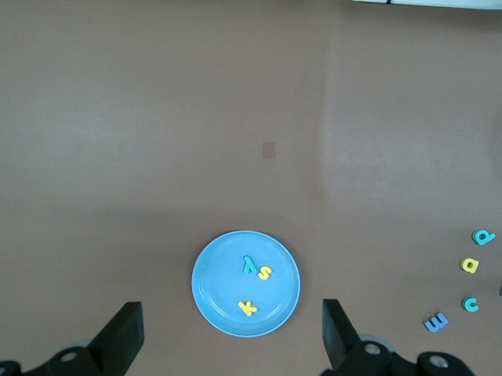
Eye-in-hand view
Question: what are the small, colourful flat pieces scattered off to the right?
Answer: toy letters

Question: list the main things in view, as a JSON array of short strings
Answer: ["plate", "toy letters", "gripper fingers", "table surface"]

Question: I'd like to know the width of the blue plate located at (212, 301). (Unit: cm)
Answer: 19.9 cm.

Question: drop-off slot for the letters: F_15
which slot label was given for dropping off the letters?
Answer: The drop-off slot for the letters is F_15.

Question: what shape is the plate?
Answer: The plate is round.

